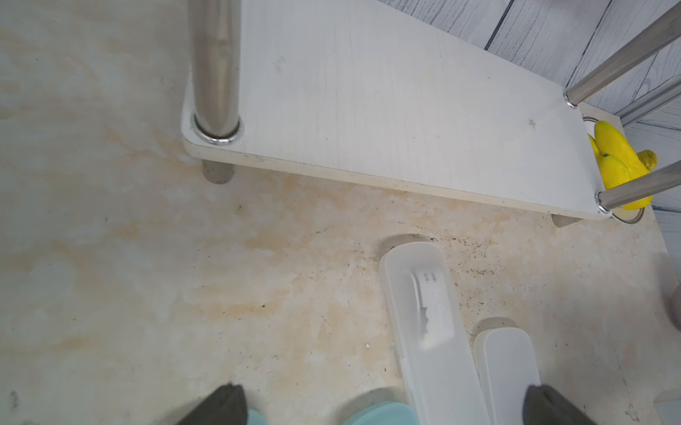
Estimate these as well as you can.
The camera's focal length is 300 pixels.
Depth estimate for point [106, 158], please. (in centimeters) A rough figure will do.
24 centimeters
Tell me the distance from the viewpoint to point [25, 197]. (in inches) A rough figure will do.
9 inches
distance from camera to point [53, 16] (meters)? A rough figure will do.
0.27 meters
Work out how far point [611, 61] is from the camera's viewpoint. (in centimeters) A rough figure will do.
36 centimeters
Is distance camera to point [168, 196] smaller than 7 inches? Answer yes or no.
no
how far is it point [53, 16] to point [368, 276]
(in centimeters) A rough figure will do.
31 centimeters
